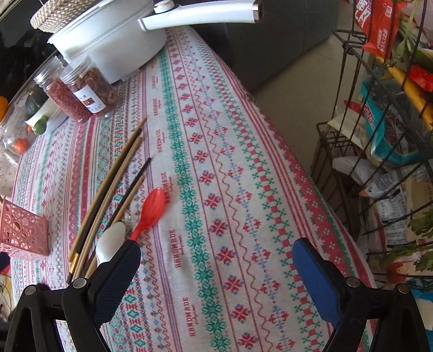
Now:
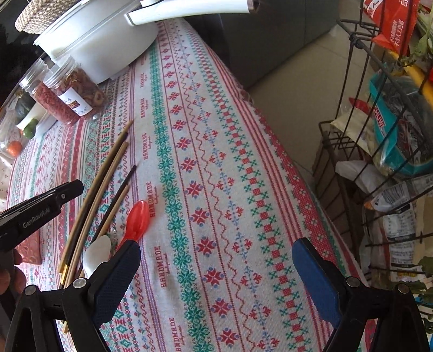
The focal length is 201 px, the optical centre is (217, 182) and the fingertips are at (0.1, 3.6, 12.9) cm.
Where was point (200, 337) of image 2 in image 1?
[213, 315]
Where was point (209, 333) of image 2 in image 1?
[221, 310]
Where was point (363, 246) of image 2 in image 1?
[361, 236]
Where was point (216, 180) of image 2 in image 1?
[226, 169]
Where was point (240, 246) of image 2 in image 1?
[249, 226]
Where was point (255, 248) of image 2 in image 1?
[263, 227]
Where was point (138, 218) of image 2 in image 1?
[153, 205]
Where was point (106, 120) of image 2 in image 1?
[119, 117]
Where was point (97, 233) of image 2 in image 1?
[111, 221]
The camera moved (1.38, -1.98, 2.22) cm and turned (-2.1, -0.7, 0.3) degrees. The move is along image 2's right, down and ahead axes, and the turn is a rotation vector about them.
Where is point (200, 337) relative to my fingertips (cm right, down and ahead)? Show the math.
Same point in image 1: (213, 315)
Lens distortion: too large to triangulate
Depth ≈ 13.6 cm
Right of the camera ≈ -1.5 cm
Down from the camera ≈ 13.7 cm
From the fingertips = (right, down, depth) − fingertips = (-1.5, 13.7, 13.6) − (0.1, 3.6, 12.9) = (-1.6, 10.1, 0.7) cm
Between the fingers? no
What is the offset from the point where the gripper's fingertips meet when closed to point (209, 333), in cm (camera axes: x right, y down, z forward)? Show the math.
Same point in image 1: (221, 310)
Lens distortion: too large to triangulate
Depth ≈ 13.7 cm
Right of the camera ≈ -0.7 cm
Down from the camera ≈ 13.1 cm
From the fingertips = (right, down, depth) − fingertips = (-0.7, 13.1, 13.7) − (0.1, 3.6, 12.9) = (-0.8, 9.5, 0.8) cm
Between the fingers? no
